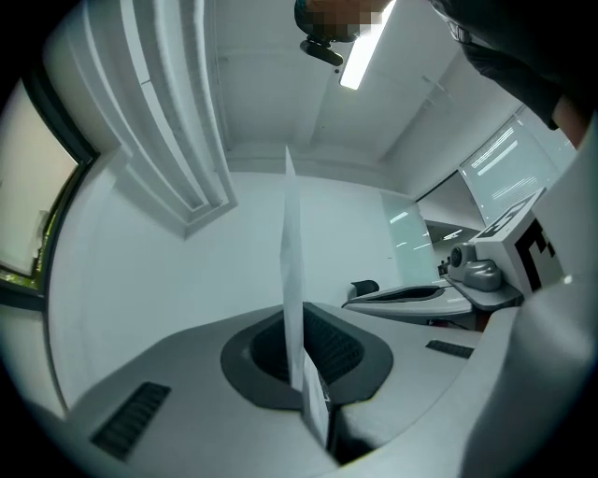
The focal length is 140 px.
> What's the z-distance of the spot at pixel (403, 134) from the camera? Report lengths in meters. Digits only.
1.772
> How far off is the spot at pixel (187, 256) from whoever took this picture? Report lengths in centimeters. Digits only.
128.8
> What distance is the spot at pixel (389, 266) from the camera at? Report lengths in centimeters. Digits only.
155.5
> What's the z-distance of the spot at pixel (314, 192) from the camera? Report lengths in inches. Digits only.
71.1
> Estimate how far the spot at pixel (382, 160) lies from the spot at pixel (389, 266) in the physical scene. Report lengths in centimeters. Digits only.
224.4
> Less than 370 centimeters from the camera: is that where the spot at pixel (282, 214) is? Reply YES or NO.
YES
